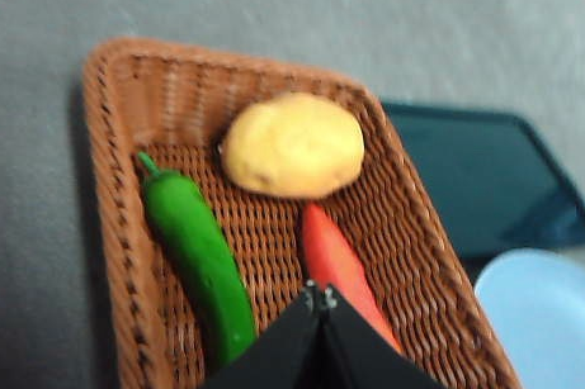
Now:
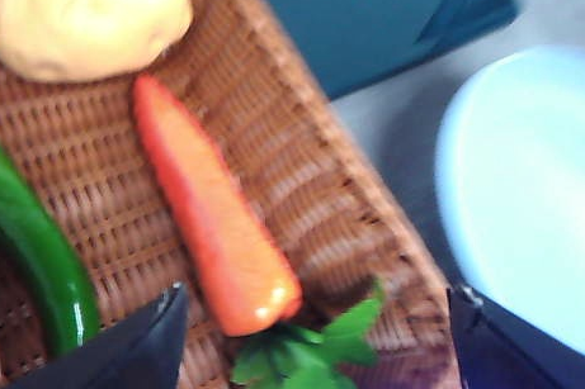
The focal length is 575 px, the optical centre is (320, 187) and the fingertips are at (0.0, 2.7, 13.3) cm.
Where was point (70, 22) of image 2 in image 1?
[290, 150]
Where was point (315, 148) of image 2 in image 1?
[444, 286]
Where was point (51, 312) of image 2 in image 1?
[227, 353]
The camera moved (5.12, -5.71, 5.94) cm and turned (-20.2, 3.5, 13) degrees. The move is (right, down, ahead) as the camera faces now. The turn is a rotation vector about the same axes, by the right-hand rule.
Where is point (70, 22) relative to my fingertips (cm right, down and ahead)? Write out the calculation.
Same point in image 1: (290, 150)
Lens distortion: small
Without the rotation = (290, 150) rotated by (20.2, -3.5, -13) degrees = (217, -53)
Disparity in x = 217 - 70 = 147 px
Pixels from centre = 217 - 320 = -103 px
Depth = (focal length × move right - pixels from centre × move ahead) / disparity = (575 × 5.12 - (-103) × 5.94) / 147 = (2944 - (-611.82)) / 147 = 3555.82 / 147 = 24.2 cm
Right of the camera = (x - centre x) × depth / focal length = (70 - 320) × 24.2 / 575 = -10.5 cm
Down from the camera = (y - centre y) × depth / focal length = (22 - 187) × 24.2 / 575 = -6.9 cm
From the fingertips = (right, down, depth) - fingertips = (-10.5, -6.9, 24.2) - (0.0, 2.7, 13.3) = (-10.5, -9.6, 10.9) cm
Between the fingers? no
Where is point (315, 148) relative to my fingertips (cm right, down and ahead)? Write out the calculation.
Same point in image 1: (444, 286)
Lens distortion: small
Without the rotation = (444, 286) rotated by (20.2, -3.5, -13) degrees = (405, 56)
Disparity in y = 56 - 148 = -92 px
Pixels from centre = 56 - 187 = -131 px
Depth = (focal length × move down - pixels from centre × move ahead) / disparity = (575 × (-5.71) - (-131) × 5.94) / (-92) = (-3283.25 - (-778.14)) / (-92) = -2505.11 / (-92) = 27.2 cm
Right of the camera = (x - centre x) × depth / focal length = (315 - 320) × 27.2 / 575 = -0.2 cm
Down from the camera = (y - centre y) × depth / focal length = (148 - 187) × 27.2 / 575 = -1.8 cm
From the fingertips = (right, down, depth) - fingertips = (-0.2, -1.8, 27.2) - (0.0, 2.7, 13.3) = (-0.2, -4.5, 13.9) cm
Between the fingers? no
